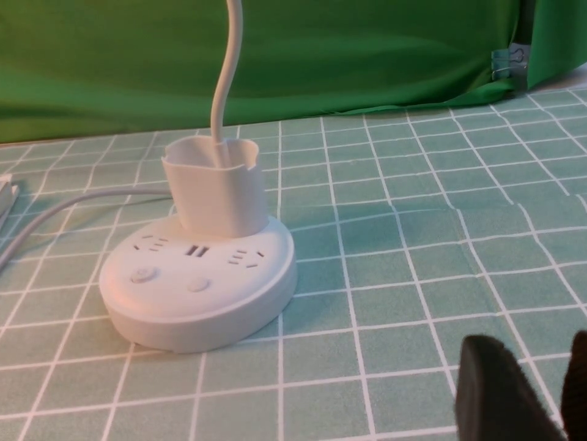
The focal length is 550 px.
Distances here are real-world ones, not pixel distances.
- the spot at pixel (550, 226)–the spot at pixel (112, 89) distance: 47.8 cm
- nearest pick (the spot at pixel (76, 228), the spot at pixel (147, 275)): the spot at pixel (147, 275)
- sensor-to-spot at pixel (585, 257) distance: 38.0 cm
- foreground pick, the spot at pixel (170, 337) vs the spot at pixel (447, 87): the spot at pixel (170, 337)
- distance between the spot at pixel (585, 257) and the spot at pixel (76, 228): 40.5 cm
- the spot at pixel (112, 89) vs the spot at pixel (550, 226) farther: the spot at pixel (112, 89)
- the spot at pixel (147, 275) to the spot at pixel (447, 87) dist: 41.0 cm
